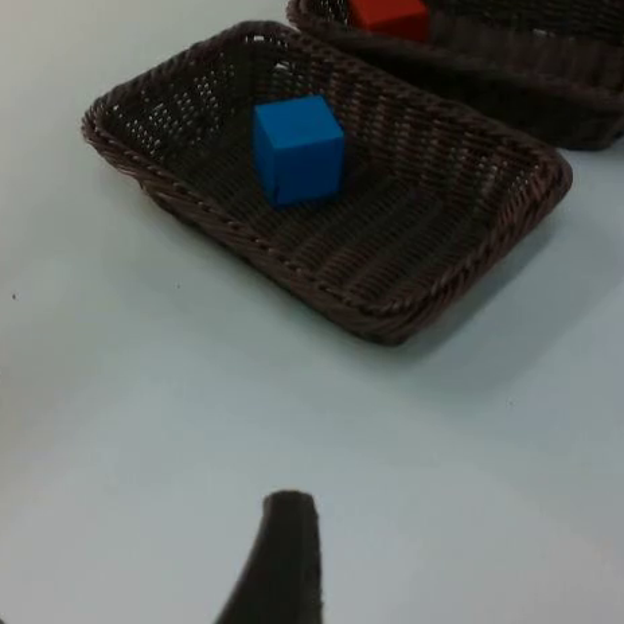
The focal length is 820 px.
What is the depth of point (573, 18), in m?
0.684
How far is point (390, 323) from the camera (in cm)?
44.1
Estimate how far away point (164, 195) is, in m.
0.522
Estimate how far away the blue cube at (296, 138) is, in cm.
55.8
